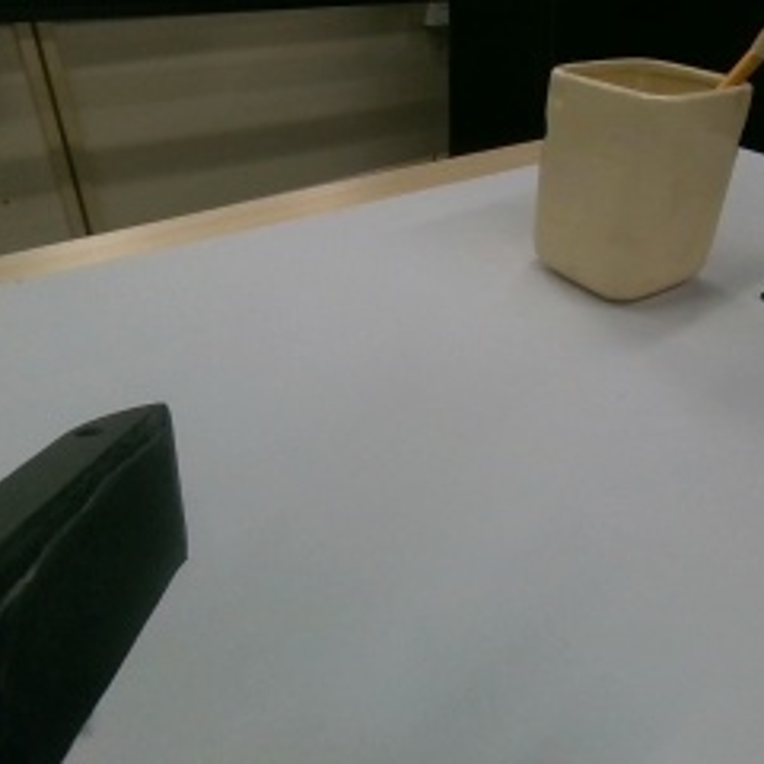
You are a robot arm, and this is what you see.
Operator: How wide must the gripper open to fit around the cup? Reply in plain English.
Robot: Somewhere near 10.0 cm.
Operator: Please estimate the real-world length of the cup, taking its longest visible dimension. Reply in plain English.
Robot: About 14.1 cm, I think.
Operator: Compute the depth of the cup in camera coordinates. Reply in plain English.
Robot: About 32.2 cm from the camera.
